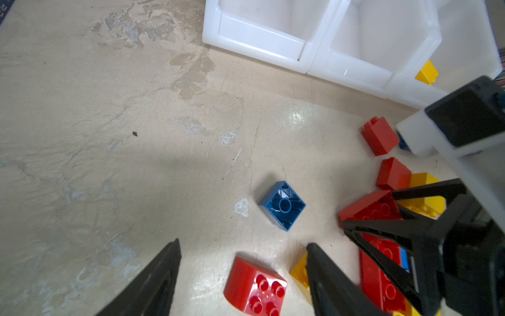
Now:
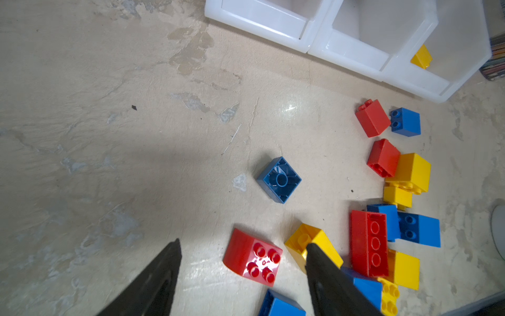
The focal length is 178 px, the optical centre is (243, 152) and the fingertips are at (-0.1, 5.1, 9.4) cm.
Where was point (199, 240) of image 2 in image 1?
[198, 270]
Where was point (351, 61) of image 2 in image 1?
[352, 80]
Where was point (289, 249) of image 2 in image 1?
[295, 279]
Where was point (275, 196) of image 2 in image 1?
[278, 223]
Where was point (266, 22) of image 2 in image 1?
[263, 46]
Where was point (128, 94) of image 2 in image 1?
[129, 121]
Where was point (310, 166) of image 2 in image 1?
[315, 189]
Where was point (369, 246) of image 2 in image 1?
[382, 275]
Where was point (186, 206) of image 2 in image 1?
[185, 234]
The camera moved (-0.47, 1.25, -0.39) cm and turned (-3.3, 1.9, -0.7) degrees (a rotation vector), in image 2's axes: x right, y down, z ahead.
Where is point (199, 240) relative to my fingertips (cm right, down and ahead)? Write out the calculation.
In image 1: (198, 270)
Lens distortion: small
Corrected for the turn = (198, 270) rotated by (3.3, -1.9, 0.7) degrees = (192, 256)
Shift in y = 256 − 240 = 16 px
Pixels from centre = 256 − 152 = 104 px
Depth = (focal length × move down − pixels from centre × move ahead) ÷ shift = (178 × 1.25 − 104 × (-0.39)) ÷ 16 = (222.5 − (-40.56)) ÷ 16 = 263.06 ÷ 16 = 16.4 cm
Right of the camera ≈ -4.1 cm
Down from the camera ≈ 7.5 cm
From the fingertips = (right, down, depth) − fingertips = (-4.1, 7.5, 16.4) − (-0.1, 5.1, 9.4) = (-4.0, 2.4, 7.0) cm
Would closing now pinch that exact spot? no
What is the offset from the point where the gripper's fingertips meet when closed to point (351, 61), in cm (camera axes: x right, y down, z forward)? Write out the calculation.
In image 1: (352, 80)
Lens distortion: small, but non-square pixels can throw off triangulation
Depth by eye ≈ 21.6 cm
Right of the camera ≈ 13.2 cm
Down from the camera ≈ -10.4 cm
From the fingertips = (right, down, depth) − fingertips = (13.2, -10.4, 21.6) − (-0.1, 5.1, 9.4) = (13.3, -15.5, 12.2) cm
Would closing now pinch that exact spot? no
